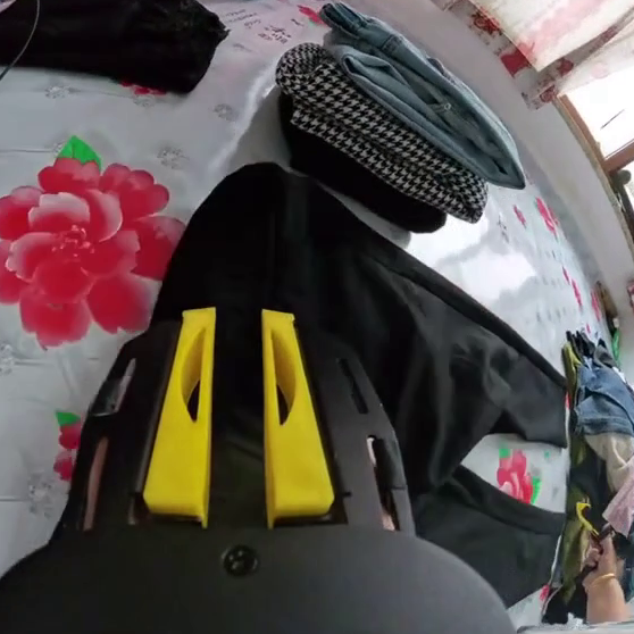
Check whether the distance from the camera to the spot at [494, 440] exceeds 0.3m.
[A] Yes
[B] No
A
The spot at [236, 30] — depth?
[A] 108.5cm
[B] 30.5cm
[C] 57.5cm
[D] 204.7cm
C
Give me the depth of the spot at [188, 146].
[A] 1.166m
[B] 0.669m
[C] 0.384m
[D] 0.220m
C
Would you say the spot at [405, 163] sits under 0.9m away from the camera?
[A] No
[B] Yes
B
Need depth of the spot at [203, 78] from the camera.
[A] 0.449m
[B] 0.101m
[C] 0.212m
A
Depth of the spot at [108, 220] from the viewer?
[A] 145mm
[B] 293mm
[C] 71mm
B
